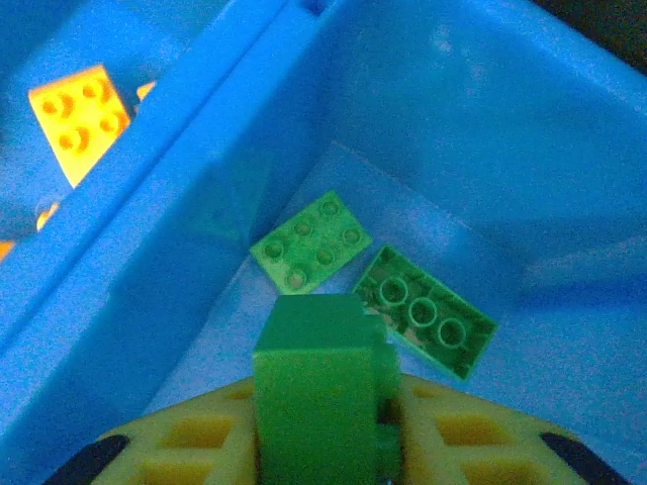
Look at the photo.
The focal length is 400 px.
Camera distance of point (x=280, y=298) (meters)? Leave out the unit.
0.093

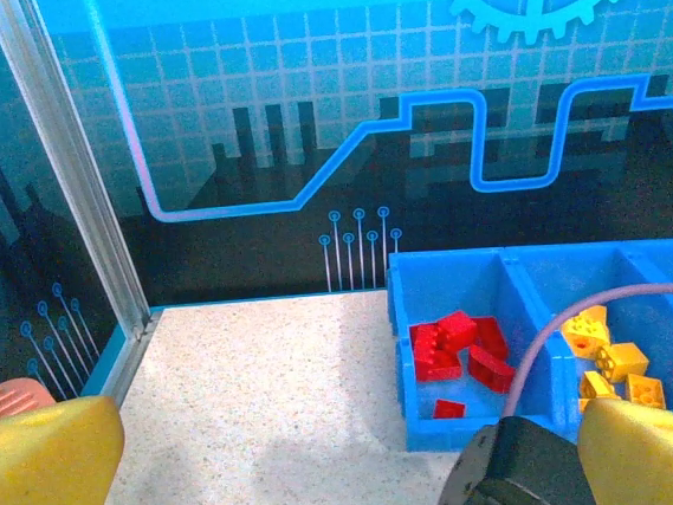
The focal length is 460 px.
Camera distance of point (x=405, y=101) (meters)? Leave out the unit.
0.611

